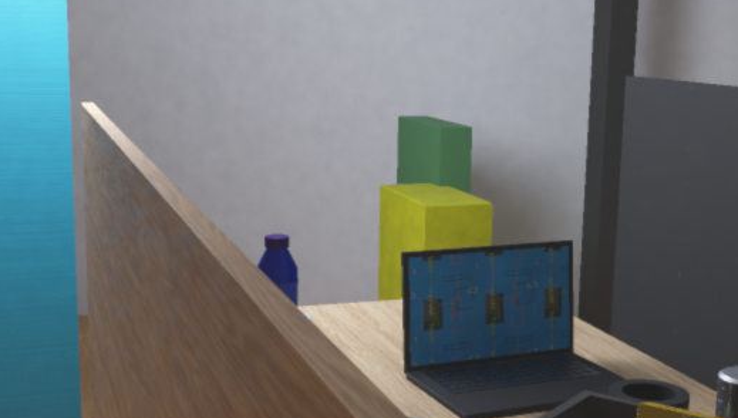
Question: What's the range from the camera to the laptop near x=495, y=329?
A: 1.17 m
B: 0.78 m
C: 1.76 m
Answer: C

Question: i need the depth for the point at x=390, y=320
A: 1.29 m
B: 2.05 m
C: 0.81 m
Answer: B

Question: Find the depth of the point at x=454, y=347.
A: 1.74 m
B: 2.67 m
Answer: A

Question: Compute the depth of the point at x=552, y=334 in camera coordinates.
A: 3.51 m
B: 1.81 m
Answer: B

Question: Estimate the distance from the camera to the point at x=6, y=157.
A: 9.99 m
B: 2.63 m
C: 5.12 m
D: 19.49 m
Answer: B

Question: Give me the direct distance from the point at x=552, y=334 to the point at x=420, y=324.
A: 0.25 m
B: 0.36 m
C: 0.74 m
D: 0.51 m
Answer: A

